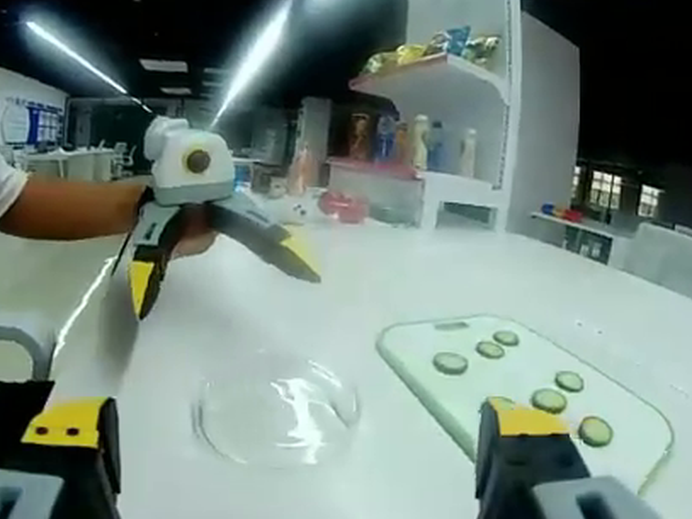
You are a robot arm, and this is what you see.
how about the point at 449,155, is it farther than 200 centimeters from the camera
no
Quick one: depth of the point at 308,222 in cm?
90.4 centimeters
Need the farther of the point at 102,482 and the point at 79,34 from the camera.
the point at 79,34
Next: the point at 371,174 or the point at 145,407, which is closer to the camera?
the point at 145,407
